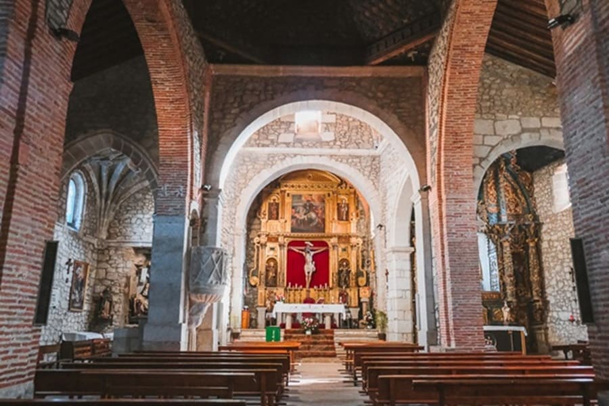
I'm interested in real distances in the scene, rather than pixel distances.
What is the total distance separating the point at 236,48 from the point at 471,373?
8548mm

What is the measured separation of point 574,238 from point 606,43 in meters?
1.89

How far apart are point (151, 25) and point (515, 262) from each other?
1280cm

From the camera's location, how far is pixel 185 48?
32.1ft

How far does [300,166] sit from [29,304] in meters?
13.8

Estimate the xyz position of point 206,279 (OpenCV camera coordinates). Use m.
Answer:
(-1.93, 1.50, 9.98)

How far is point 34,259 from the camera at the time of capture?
4.80 m

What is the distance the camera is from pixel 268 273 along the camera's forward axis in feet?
71.7

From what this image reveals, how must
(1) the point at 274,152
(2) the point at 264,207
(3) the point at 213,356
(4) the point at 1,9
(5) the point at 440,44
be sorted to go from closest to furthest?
(4) the point at 1,9
(3) the point at 213,356
(5) the point at 440,44
(1) the point at 274,152
(2) the point at 264,207

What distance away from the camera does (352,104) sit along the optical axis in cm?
1175

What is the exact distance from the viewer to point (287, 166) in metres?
17.9

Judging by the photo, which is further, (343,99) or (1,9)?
(343,99)

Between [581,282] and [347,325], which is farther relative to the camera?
[347,325]

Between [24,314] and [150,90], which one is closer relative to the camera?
[24,314]

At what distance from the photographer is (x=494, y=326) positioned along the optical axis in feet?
46.8

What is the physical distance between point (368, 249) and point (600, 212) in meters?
17.3

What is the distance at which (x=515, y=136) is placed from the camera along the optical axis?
1130cm

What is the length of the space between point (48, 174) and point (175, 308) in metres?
5.06

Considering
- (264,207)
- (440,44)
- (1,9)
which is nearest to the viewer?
(1,9)

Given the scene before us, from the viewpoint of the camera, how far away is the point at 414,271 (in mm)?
15547

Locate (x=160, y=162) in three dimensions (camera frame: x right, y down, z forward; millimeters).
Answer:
(-2948, -825, 10422)

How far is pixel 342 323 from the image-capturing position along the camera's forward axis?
19.9m

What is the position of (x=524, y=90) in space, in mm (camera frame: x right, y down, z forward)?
(4986, -2550, 11508)
